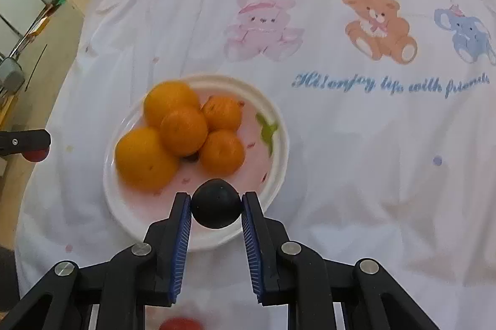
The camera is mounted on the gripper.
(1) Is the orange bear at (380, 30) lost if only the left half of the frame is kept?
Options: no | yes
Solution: yes
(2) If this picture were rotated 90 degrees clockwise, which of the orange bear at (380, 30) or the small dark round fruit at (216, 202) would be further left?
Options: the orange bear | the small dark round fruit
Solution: the small dark round fruit
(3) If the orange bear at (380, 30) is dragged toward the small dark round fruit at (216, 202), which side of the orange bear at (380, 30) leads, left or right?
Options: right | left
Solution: left
